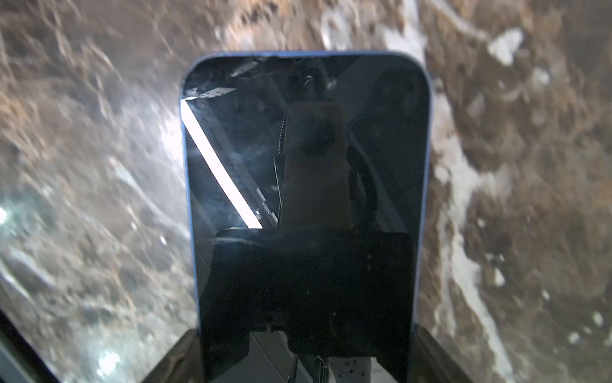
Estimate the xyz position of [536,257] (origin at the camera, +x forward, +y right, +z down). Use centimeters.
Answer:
(9.2, 8.1, 2.2)

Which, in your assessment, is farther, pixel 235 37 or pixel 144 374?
pixel 144 374

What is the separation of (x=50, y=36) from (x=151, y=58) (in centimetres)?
3.0

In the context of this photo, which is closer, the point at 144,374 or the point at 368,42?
the point at 368,42

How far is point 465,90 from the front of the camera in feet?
0.271

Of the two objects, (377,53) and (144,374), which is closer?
(377,53)

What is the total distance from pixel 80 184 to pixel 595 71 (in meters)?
0.168

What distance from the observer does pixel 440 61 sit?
8.1cm

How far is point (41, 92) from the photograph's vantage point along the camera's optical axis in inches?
3.25

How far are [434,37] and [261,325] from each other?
0.335 ft

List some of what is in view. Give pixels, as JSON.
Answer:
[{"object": "held phone", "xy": [305, 161]}]

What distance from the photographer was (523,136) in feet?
0.280

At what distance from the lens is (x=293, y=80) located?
0.262ft

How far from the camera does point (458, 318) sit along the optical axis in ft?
0.316

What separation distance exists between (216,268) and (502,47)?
111mm

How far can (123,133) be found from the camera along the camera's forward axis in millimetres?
85

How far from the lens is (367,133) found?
0.082 m

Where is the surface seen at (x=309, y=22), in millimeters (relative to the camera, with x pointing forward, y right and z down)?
(79, 1, -47)
